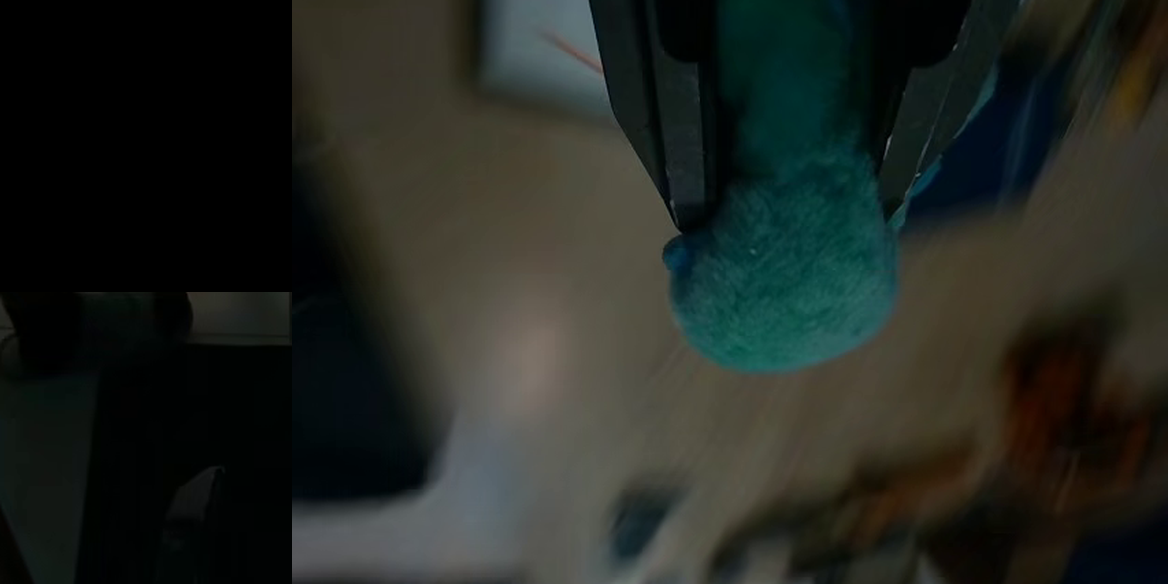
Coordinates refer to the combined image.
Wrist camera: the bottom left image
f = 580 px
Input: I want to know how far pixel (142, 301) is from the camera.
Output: Looking through the camera, pixel (142, 301) is about 81.7 centimetres away.
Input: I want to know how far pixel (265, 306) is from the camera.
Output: Looking through the camera, pixel (265, 306) is about 86.9 centimetres away.
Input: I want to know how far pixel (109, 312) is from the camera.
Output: Looking through the camera, pixel (109, 312) is about 80.5 centimetres away.
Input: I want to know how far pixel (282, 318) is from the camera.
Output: Looking through the camera, pixel (282, 318) is about 85.6 centimetres away.
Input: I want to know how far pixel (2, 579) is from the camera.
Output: Looking through the camera, pixel (2, 579) is about 53.3 centimetres away.
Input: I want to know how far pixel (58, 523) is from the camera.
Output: Looking through the camera, pixel (58, 523) is about 80.2 centimetres away.
